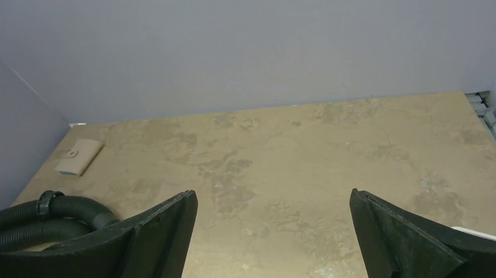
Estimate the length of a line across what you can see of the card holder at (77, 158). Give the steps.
Actual span ≈ 11.2 cm
Edge pixels: (64, 174), (90, 139)
Apparent span = sqrt((90 - 64)^2 + (174 - 139)^2) = 44 px
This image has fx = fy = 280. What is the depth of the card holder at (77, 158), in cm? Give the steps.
Depth = focal length * actual span / apparent span = 280 * 11.2 / 44 = 71.3 cm
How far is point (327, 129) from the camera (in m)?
0.664
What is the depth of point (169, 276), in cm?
11.0
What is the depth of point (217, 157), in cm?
66.4
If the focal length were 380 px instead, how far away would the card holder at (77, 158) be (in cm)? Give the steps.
Depth = focal length * actual span / apparent span = 380 * 11.2 / 44 = 96.7 cm
